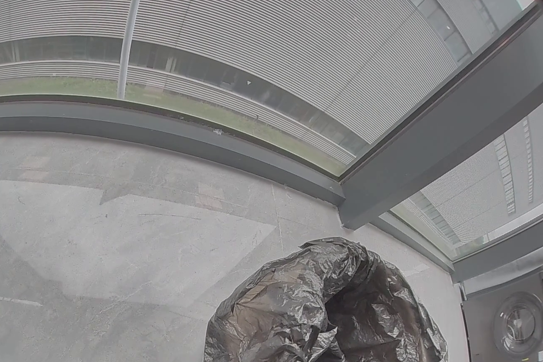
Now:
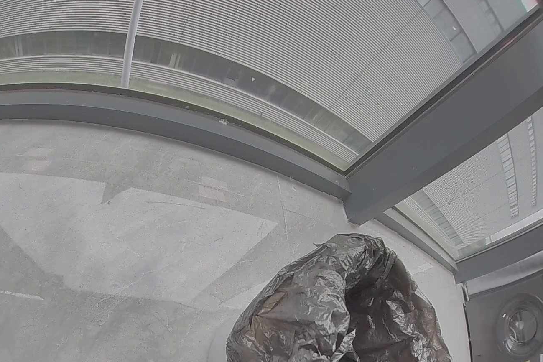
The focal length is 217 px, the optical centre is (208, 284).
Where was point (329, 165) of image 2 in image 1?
[323, 171]
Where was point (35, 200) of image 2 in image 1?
[35, 214]
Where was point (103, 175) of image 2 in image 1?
[101, 188]
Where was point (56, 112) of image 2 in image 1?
[53, 124]
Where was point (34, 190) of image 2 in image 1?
[34, 204]
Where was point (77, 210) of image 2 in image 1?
[76, 223]
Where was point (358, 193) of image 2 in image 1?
[352, 199]
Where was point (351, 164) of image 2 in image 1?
[346, 169]
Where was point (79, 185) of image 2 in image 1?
[77, 198]
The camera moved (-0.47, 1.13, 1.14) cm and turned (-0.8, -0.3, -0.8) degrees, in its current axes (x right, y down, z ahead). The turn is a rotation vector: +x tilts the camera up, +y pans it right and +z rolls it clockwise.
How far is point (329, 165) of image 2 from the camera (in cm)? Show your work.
Same point in image 1: (323, 171)
Lens distortion: too large to triangulate
Depth ≈ 54.0 cm
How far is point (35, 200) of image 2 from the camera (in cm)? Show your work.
Same point in image 1: (35, 214)
Lens distortion: too large to triangulate
Depth ≈ 30.2 cm
